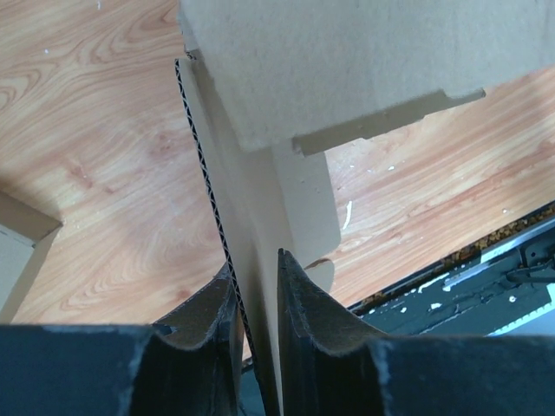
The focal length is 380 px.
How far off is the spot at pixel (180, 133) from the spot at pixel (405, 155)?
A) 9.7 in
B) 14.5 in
A)

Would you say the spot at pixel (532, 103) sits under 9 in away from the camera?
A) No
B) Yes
A)

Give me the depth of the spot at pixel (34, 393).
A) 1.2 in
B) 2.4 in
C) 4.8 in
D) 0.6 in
A)

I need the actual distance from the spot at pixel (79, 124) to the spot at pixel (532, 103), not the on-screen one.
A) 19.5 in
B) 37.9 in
A)

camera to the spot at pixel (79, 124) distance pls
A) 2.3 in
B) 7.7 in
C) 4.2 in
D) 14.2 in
D)

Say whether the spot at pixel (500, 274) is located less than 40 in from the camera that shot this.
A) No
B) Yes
B)

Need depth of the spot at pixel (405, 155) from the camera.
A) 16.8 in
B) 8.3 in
A)

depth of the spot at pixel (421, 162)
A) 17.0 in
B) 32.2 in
A)

